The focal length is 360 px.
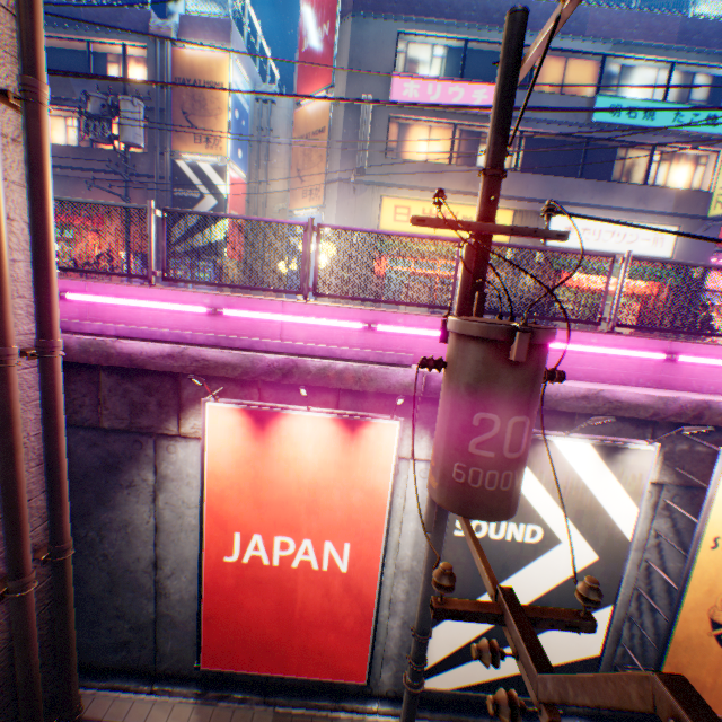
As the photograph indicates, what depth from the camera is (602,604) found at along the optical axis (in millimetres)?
5348

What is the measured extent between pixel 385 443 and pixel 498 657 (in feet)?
9.58

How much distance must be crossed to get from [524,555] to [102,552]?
6.75 m

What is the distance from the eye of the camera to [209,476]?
504 centimetres

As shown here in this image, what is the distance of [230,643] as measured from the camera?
5.54 meters

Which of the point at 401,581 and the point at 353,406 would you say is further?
the point at 401,581

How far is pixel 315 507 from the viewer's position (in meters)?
5.11

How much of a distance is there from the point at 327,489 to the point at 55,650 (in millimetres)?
4305

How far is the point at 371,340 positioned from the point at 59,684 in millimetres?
6592

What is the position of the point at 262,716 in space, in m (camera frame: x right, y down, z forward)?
(-1.70, 6.12, 6.21)

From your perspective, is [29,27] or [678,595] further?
[678,595]

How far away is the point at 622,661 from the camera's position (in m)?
6.33

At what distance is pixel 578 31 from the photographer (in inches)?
550

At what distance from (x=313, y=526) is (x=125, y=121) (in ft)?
55.7

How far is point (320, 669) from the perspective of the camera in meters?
5.61

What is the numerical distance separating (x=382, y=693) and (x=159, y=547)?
4760 millimetres

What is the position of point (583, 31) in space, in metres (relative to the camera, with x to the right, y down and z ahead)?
(8.62, -12.76, 13.96)

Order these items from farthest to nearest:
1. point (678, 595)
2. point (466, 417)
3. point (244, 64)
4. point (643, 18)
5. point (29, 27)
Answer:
point (244, 64) → point (643, 18) → point (678, 595) → point (29, 27) → point (466, 417)

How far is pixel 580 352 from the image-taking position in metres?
5.66

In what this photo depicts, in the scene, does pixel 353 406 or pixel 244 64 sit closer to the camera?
pixel 353 406

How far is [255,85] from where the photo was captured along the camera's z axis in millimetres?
20125

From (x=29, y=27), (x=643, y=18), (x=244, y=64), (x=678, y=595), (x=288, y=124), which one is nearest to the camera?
(x=29, y=27)

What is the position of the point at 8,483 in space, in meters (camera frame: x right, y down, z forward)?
(-3.59, 1.25, 3.68)
